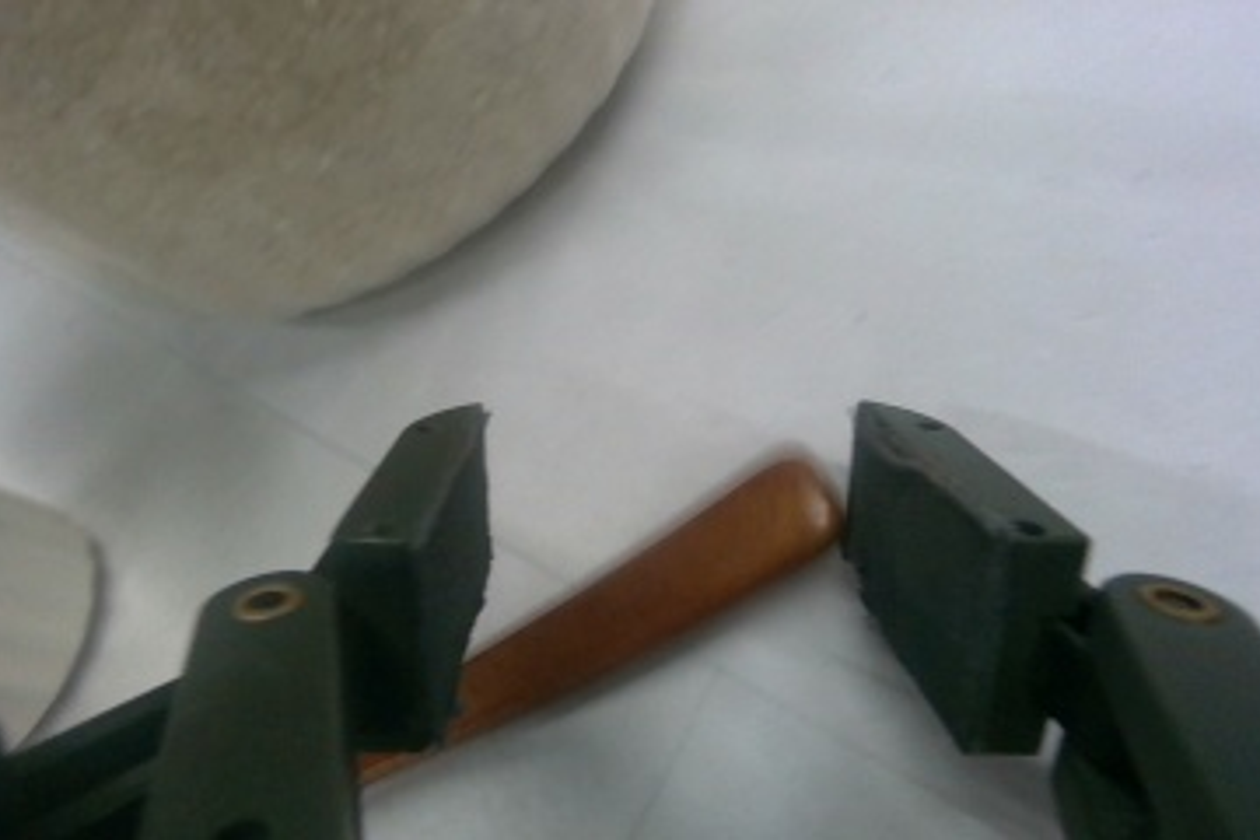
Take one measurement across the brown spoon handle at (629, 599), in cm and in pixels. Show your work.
Actual size ≈ 1.3 cm
Opposite edges: (613, 571), (657, 647)
Size in the image = sqrt((657 - 613)^2 + (647 - 571)^2) = 88 px
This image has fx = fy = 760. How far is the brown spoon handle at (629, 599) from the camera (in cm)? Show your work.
Depth = focal length * actual size / size in the image = 760 * 1.3 / 88 = 11.2 cm
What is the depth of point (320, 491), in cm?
15.7
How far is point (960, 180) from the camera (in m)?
0.129
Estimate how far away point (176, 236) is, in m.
0.132
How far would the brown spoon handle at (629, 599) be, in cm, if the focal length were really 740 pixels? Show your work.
Depth = focal length * actual size / size in the image = 740 * 1.3 / 88 = 10.9 cm
